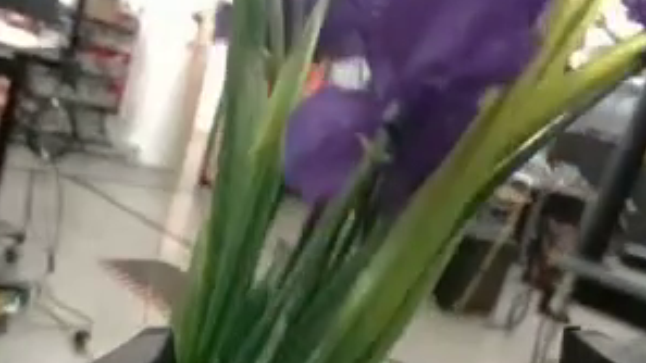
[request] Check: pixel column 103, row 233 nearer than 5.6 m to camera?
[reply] Yes
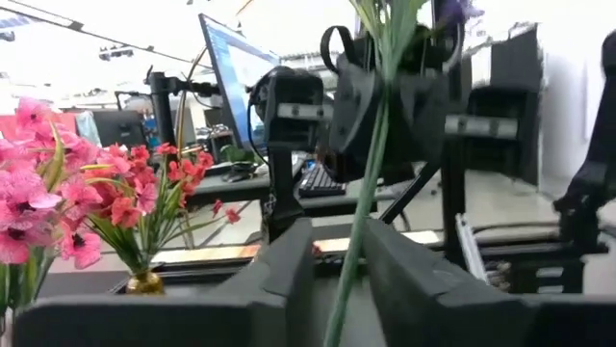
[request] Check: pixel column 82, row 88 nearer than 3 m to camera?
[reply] No
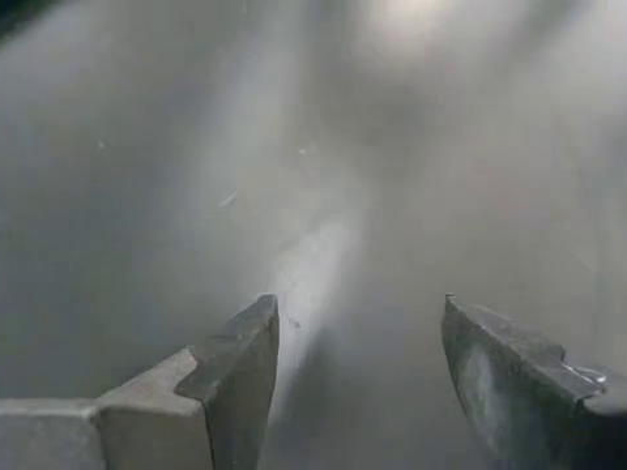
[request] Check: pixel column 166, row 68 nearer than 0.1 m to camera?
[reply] No
